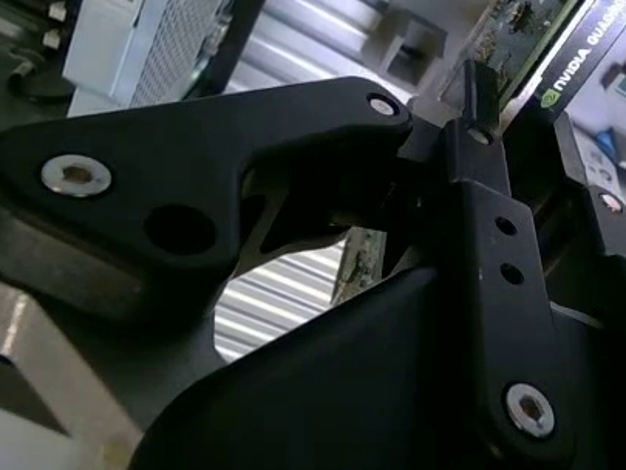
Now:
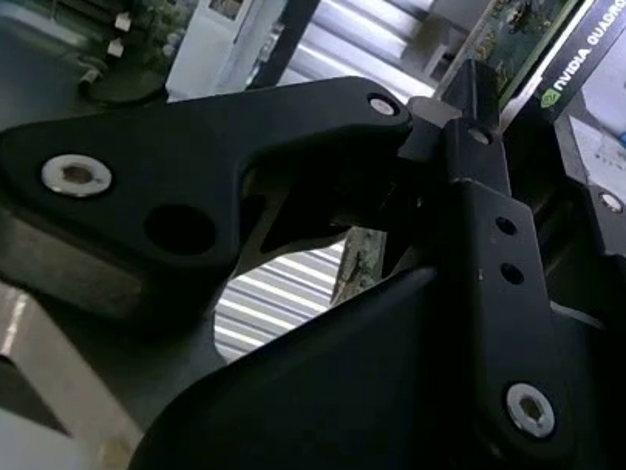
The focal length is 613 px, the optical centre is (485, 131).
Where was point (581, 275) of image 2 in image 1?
on the gripper
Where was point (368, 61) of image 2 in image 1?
[326, 54]
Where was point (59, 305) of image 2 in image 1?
on the gripper
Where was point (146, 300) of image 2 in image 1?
on the gripper
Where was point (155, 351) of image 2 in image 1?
on the gripper
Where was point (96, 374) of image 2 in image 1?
on the gripper
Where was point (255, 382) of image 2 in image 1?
on the gripper
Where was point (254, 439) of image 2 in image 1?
on the gripper
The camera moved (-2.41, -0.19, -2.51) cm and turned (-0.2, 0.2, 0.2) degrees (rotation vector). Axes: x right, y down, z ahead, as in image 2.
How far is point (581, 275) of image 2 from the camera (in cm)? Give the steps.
Same point in image 1: it moves with the camera, so can't triangulate
Depth ≈ 10.5 cm
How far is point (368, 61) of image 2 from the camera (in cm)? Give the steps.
Same point in image 1: (326, 54)
Lens distortion: small
Corrected for the turn = (326, 54) rotated by (0.2, -0.2, -0.2) degrees = (323, 52)
Disparity in x = 323 - 368 = -45 px
Pixels from centre = 323 - 485 = -162 px
Depth = (focal length · move right - pixels from centre · move ahead) / disparity = (613 · (-2.41) - (-162) · (-2.51)) / (-45) = (-1477.33 - 406.62) / (-45) = -1883.95 / (-45) = 41.9 cm
